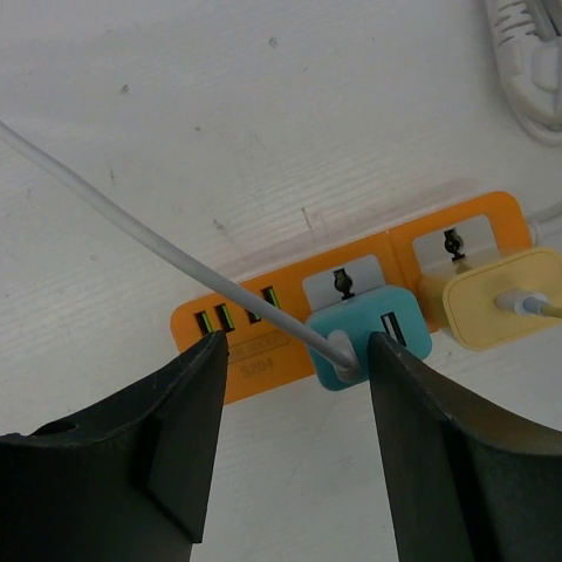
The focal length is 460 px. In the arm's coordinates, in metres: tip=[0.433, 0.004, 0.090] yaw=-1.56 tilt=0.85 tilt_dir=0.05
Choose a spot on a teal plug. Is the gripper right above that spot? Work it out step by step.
Teal plug: at (363, 335)
Going straight down, the gripper lands at: (296, 343)
Error right in the image: about 0.022 m
Error up in the image: about 0.002 m
Image right, in the arm's axes = (cos(yaw), sin(yaw)) = (cos(-1.56), sin(-1.56)) = (0.011, -1.000)
Image up, in the arm's axes = (-sin(yaw), cos(yaw)) = (1.000, 0.011)
Move = error right * image right + error up * image up = 0.022 * (0.011, -1.000) + 0.002 * (1.000, 0.011) = (0.002, -0.022) m
Goal = tip + move = (0.433, 0.004) + (0.002, -0.022) = (0.435, -0.018) m
Distance to move = sqrt(0.002^2 + (-0.022)^2) = 0.022 m
Lined up (within 0.02 m)? 0.022 >= 0.02, so no
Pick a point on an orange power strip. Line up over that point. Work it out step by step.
Orange power strip: at (268, 351)
Going straight down, the gripper lands at: (296, 343)
Error right in the image: about -0.015 m
Error up in the image: about -0.011 m
Image right, in the arm's axes = (cos(yaw), sin(yaw)) = (cos(-1.56), sin(-1.56)) = (0.011, -1.000)
Image up, in the arm's axes = (-sin(yaw), cos(yaw)) = (1.000, 0.011)
Move = error right * image right + error up * image up = -0.015 * (0.011, -1.000) + (-0.011) * (1.000, 0.011) = (-0.011, 0.015) m
Goal = tip + move = (0.433, 0.004) + (-0.011, 0.015) = (0.422, 0.019) m
Distance to move = sqrt((-0.011)^2 + 0.015^2) = 0.019 m
Lined up already (within 0.02 m)? 0.019 < 0.02, so yes
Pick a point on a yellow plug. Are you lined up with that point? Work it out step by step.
Yellow plug: at (508, 299)
Going straight down, the gripper lands at: (296, 343)
Error right in the image: about 0.067 m
Error up in the image: about 0.014 m
Image right, in the arm's axes = (cos(yaw), sin(yaw)) = (cos(-1.56), sin(-1.56)) = (0.011, -1.000)
Image up, in the arm's axes = (-sin(yaw), cos(yaw)) = (1.000, 0.011)
Move = error right * image right + error up * image up = 0.067 * (0.011, -1.000) + 0.014 * (1.000, 0.011) = (0.015, -0.067) m
Goal = tip + move = (0.433, 0.004) + (0.015, -0.067) = (0.448, -0.063) m
Distance to move = sqrt(0.015^2 + (-0.067)^2) = 0.069 m
Lined up (within 0.02 m)? 0.069 >= 0.02, so no
